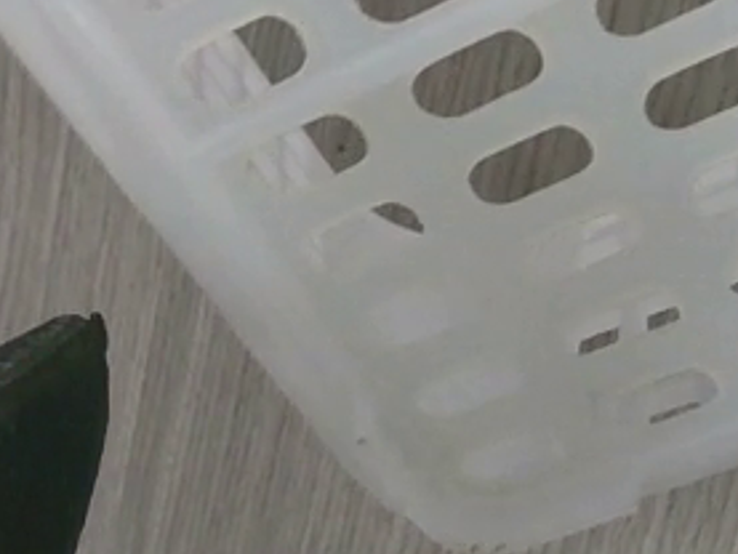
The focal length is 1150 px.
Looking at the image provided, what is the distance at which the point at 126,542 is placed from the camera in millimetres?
264

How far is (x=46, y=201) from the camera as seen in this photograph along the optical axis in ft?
0.815

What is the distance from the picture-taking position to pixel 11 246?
253 millimetres

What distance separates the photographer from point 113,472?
0.260m

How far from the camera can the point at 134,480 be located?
0.259 meters

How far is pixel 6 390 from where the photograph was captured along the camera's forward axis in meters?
0.120

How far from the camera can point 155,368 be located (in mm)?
251

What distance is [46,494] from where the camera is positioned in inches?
5.19

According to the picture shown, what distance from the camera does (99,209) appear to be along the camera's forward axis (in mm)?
246
